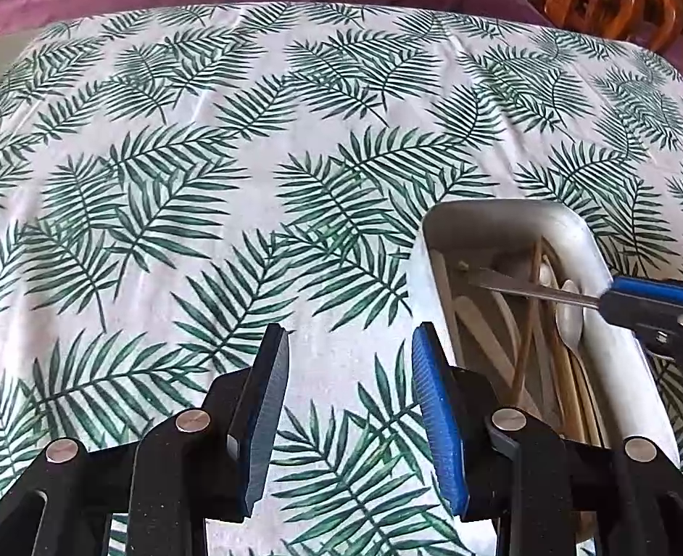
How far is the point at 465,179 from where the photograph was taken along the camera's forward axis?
1.179 feet

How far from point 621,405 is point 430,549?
14.4 cm

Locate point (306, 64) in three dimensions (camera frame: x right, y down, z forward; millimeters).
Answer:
(-39, -230, 443)

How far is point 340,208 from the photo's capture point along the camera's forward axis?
1.085 ft

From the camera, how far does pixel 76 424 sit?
8.76 inches

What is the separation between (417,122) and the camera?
400 millimetres

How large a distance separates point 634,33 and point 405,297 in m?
0.80

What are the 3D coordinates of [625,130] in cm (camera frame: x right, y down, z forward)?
(34.5, -16.9, 44.0)

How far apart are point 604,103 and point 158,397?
1.894 ft

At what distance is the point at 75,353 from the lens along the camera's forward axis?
0.809 ft

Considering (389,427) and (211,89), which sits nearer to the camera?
(389,427)

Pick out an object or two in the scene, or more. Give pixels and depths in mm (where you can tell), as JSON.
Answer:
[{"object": "tablecloth", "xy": [179, 181], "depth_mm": 328}, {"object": "fork", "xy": [534, 288]}, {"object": "metal tray", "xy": [505, 215], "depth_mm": 284}]

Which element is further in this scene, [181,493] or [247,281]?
[247,281]

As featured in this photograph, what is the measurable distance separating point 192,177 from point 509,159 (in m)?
0.28

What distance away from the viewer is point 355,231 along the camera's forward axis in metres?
0.32

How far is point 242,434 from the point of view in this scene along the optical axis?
8.7 centimetres

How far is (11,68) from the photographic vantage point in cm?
42.3

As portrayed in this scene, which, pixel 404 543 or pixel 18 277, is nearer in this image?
pixel 404 543
